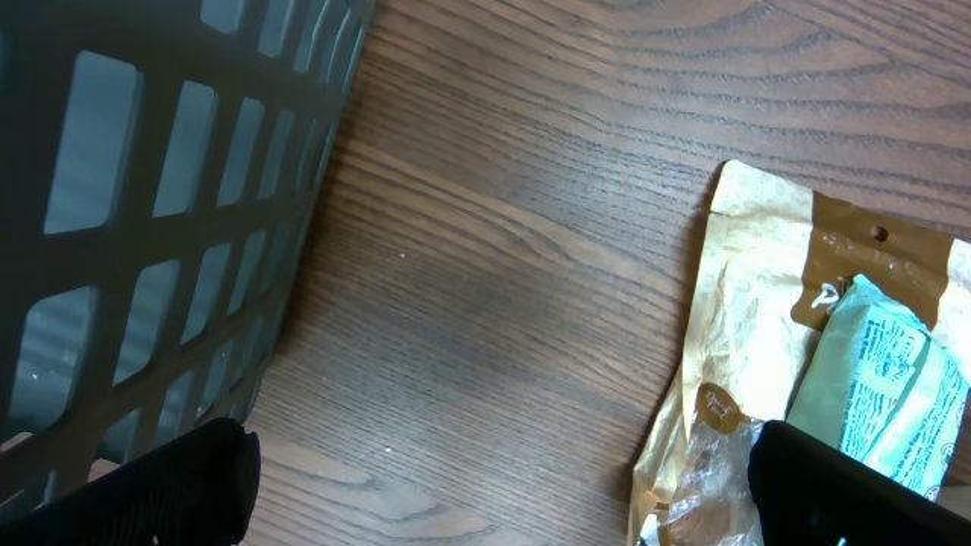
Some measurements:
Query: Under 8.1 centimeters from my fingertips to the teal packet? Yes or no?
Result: no
